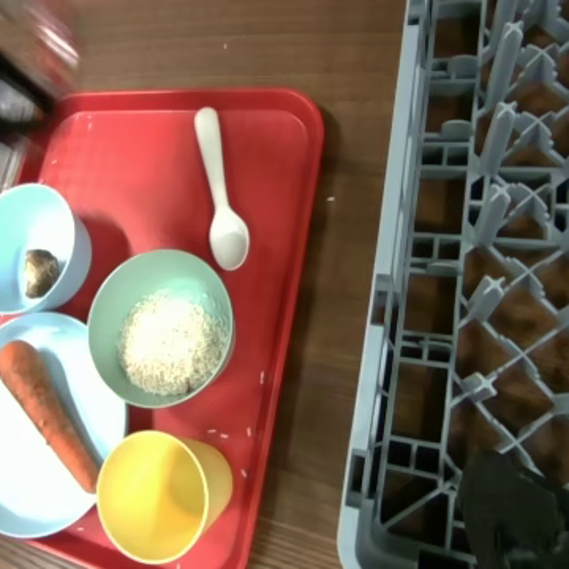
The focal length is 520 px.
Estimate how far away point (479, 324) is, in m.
0.34
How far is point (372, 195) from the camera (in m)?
0.40
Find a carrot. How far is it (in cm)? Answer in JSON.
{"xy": [21, 362], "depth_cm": 42.6}
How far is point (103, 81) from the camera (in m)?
0.52
